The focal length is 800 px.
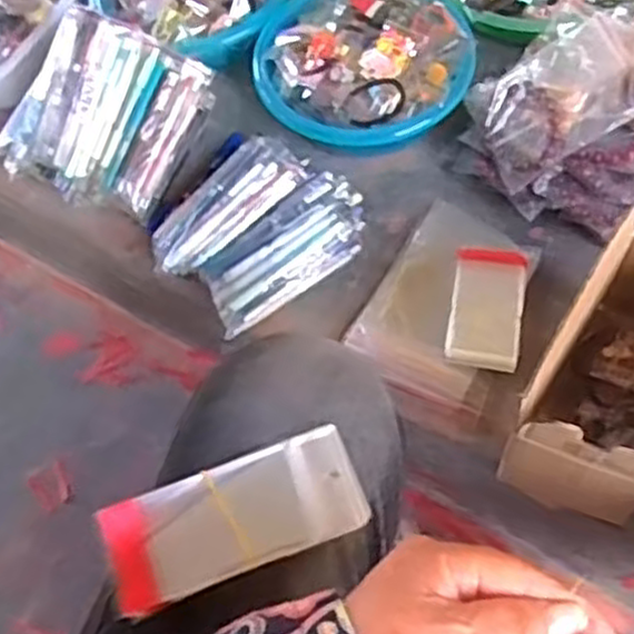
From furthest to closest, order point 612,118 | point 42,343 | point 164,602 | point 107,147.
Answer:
1. point 42,343
2. point 107,147
3. point 612,118
4. point 164,602

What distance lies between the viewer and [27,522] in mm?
898

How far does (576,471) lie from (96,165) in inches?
20.53

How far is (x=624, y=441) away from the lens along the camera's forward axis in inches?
24.59

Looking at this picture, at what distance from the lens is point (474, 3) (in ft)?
2.735

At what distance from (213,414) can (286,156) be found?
421 mm

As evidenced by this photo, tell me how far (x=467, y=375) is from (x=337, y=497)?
34.0cm

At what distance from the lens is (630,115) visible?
704 mm

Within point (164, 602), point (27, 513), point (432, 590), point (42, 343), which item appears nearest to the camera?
point (432, 590)

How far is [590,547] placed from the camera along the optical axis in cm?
71.4

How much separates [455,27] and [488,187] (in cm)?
16.6

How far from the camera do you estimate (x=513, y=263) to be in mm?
752

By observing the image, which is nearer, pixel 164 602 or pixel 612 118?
pixel 164 602

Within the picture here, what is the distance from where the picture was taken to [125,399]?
95.6cm

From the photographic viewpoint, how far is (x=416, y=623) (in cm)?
28.1

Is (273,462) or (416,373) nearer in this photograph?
(273,462)

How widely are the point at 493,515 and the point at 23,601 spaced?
47.6cm

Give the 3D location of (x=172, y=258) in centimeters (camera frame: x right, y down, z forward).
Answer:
(-13.2, -5.5, 75.0)

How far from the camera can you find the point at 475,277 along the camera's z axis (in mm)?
753

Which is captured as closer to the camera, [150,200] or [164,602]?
[164,602]

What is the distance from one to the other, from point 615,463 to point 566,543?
242mm

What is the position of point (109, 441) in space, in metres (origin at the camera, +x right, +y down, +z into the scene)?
(-0.233, 0.139, 0.938)

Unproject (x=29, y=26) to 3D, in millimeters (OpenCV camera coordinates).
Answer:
(-307, -312, 871)
